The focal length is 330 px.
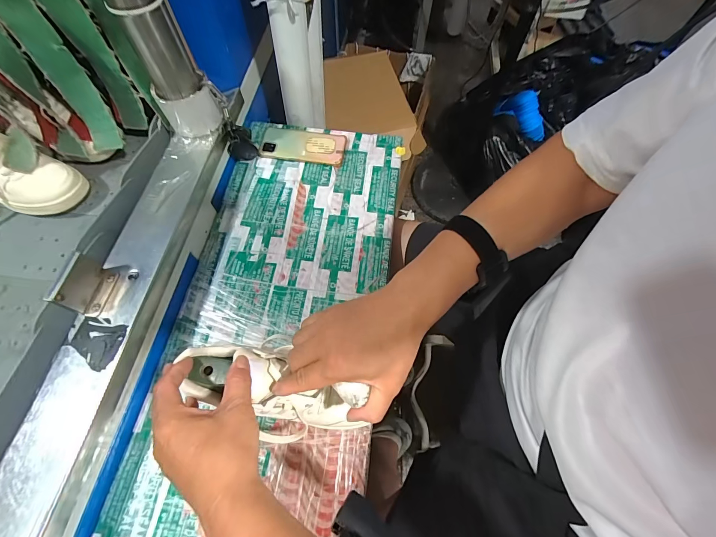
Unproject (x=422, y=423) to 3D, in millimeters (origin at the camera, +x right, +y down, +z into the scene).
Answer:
(200, 479, 1012)

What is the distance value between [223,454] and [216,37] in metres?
0.92

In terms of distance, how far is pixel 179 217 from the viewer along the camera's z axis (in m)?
0.51

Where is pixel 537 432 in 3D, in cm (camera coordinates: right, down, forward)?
(19.0, 17.4, 34.7)

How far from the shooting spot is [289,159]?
64.4cm

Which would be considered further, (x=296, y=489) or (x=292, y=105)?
(x=292, y=105)

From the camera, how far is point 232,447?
0.895 feet

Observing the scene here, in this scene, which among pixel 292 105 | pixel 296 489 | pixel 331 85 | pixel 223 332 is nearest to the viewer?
pixel 296 489

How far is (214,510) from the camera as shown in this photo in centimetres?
24.2

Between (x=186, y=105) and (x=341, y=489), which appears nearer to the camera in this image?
(x=341, y=489)

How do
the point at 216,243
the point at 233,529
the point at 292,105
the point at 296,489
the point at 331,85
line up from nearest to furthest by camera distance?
the point at 233,529 → the point at 296,489 → the point at 216,243 → the point at 292,105 → the point at 331,85

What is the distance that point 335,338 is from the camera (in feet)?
1.02

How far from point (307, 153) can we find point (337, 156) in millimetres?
58

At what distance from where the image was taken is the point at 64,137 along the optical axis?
21.24 inches

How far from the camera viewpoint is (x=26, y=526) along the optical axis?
0.34m

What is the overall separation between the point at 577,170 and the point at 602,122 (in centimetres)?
4.4

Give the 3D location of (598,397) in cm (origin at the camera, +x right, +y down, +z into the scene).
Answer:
(20.5, 11.0, 27.9)

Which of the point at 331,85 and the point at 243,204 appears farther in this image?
the point at 331,85

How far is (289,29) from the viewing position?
55.5 cm

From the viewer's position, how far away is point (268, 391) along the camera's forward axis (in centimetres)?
36.8

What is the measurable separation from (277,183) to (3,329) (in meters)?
0.46

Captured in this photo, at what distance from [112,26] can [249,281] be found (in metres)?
0.41

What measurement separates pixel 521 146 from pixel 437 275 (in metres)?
1.03
